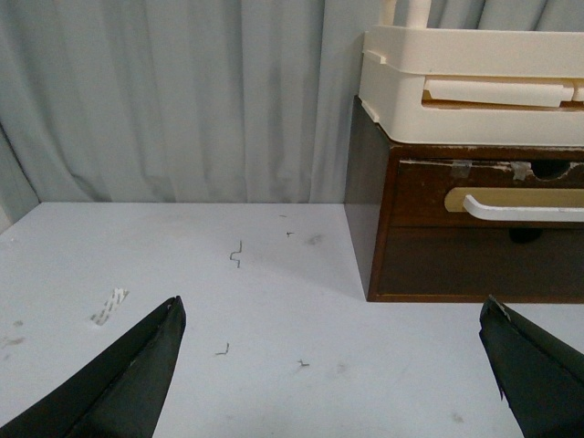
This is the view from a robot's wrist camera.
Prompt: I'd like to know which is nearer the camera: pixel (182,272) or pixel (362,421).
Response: Pixel (362,421) is nearer.

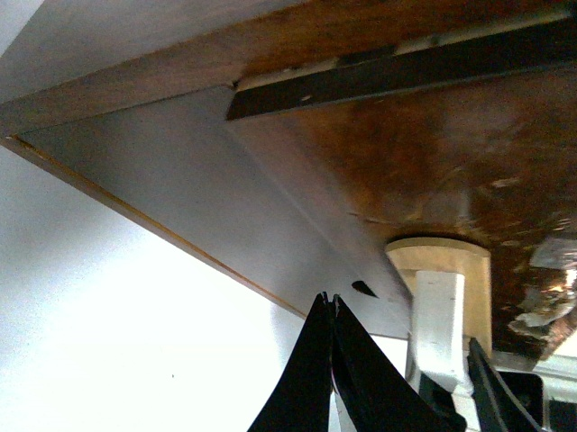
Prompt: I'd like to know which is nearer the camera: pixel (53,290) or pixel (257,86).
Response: Pixel (257,86) is nearer.

